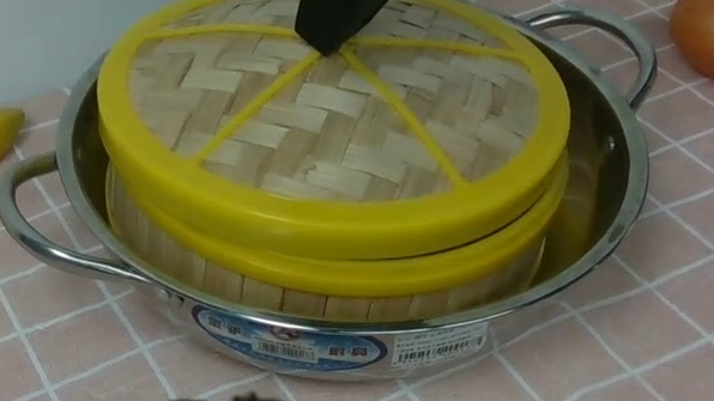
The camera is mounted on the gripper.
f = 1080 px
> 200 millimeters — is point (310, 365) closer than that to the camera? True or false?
false
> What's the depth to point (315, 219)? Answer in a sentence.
It's 425 millimeters away.
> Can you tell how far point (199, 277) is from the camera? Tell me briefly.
Roughly 453 millimeters.
